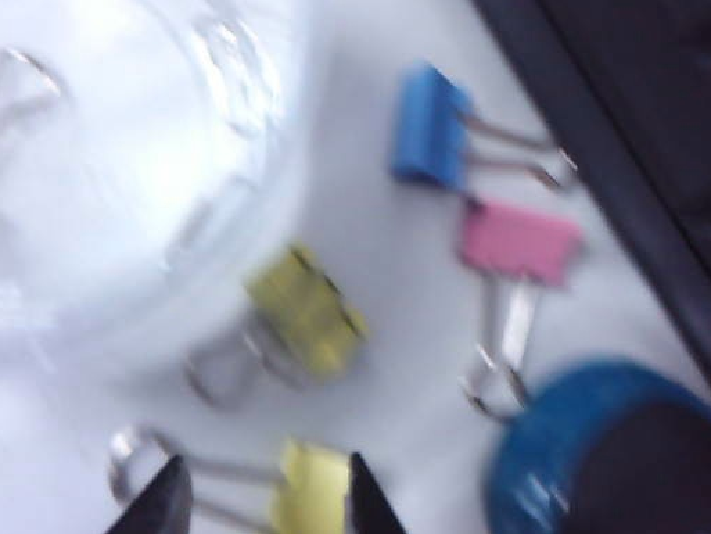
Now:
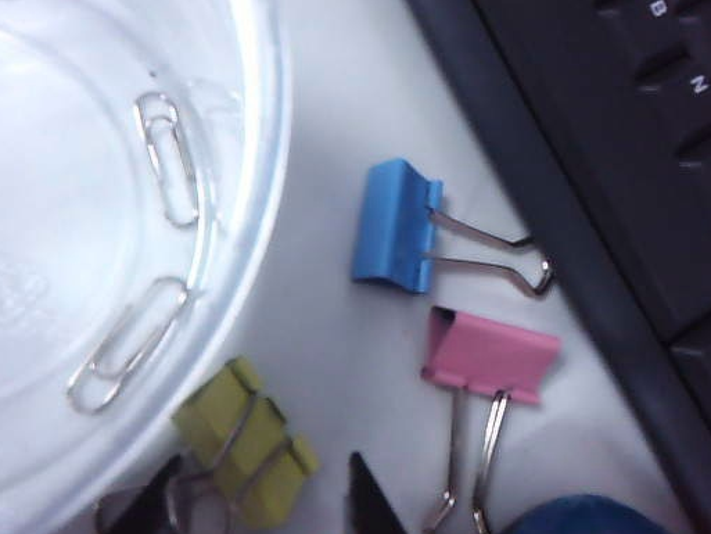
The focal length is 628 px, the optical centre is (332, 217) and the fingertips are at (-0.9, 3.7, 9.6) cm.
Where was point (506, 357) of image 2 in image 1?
[534, 243]
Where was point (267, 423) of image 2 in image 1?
[326, 293]
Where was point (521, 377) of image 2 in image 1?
[548, 261]
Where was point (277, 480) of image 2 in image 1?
[335, 337]
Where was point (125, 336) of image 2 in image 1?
[201, 222]
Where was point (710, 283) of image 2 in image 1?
out of view
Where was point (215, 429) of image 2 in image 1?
[282, 296]
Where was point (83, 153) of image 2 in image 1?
[157, 71]
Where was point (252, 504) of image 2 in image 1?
[315, 354]
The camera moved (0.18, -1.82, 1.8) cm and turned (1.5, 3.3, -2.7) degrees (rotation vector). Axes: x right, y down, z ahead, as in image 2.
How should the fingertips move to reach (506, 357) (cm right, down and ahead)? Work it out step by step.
Match in image 1: (534, 243)
Lens distortion: small
Without the rotation = (534, 243) rotated by (-1.5, -3.3, 2.7) degrees = (493, 267)
Parallax in y = 267 - 357 = -90 px
Pixels from centre = 267 - 217 = 50 px
Depth = (focal length * move down - pixels from centre * move ahead) / parallax = (628 * (-1.82) - 50 * 1.8) / (-90) = (-1142.96 - 90) / (-90) = -1232.96 / (-90) = 13.7 cm
Right of the camera = (x - centre x) * depth / focal length = (506 - 332) * 13.7 / 628 = 3.8 cm
Down from the camera = (y - centre y) * depth / focal length = (357 - 217) * 13.7 / 628 = 3.1 cm
From the fingertips = (right, down, depth) - fingertips = (3.8, 3.1, 13.7) - (-0.9, 3.7, 9.6) = (4.7, -0.6, 4.1) cm
If I closed now, would that point be between the fingertips? no
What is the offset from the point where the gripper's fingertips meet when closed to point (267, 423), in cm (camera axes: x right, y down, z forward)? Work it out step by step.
Match in image 1: (326, 293)
Lens distortion: small
Without the rotation = (326, 293) rotated by (-1.5, -3.3, 2.7) degrees = (286, 309)
Parallax in y = 309 - 423 = -114 px
Pixels from centre = 309 - 217 = 92 px
Depth = (focal length * move down - pixels from centre * move ahead) / parallax = (628 * (-1.82) - 92 * 1.8) / (-114) = (-1142.96 - 165.6) / (-114) = -1308.56 / (-114) = 11.5 cm
Right of the camera = (x - centre x) * depth / focal length = (267 - 332) * 11.5 / 628 = -1.2 cm
Down from the camera = (y - centre y) * depth / focal length = (423 - 217) * 11.5 / 628 = 3.8 cm
From the fingertips = (right, down, depth) - fingertips = (-1.2, 3.8, 11.5) - (-0.9, 3.7, 9.6) = (-0.3, 0.1, 1.9) cm
If I closed now, would that point be between the fingertips? no
